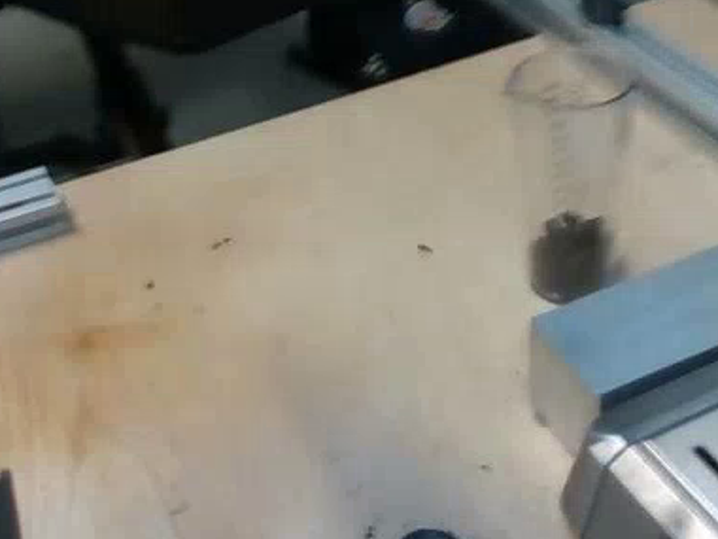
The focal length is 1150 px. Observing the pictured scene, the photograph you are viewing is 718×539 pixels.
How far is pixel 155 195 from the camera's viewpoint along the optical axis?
647 mm

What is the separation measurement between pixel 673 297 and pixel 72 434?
26.3cm

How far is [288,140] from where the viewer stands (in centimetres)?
67.9

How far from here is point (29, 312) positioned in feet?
1.894

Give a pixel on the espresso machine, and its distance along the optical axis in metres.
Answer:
(698, 522), 0.372 metres

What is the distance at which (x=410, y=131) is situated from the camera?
2.217ft

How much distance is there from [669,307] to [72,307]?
0.291 m

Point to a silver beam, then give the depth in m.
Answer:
[698,305], 0.460 m

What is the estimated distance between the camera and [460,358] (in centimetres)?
52.2

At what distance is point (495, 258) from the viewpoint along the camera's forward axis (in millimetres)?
577

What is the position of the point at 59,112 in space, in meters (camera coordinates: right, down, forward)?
(-0.501, -0.263, 1.955)

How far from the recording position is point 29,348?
55.6 cm

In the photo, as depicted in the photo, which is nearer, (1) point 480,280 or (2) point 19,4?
(1) point 480,280

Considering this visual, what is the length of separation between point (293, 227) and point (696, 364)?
24.4 centimetres

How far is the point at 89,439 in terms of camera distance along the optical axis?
504 millimetres

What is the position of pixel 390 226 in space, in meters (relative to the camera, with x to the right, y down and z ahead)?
(0.016, -0.023, 0.606)

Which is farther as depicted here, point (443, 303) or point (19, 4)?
point (19, 4)

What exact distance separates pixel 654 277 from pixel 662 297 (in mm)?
13

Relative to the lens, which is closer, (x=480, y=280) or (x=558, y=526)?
(x=558, y=526)
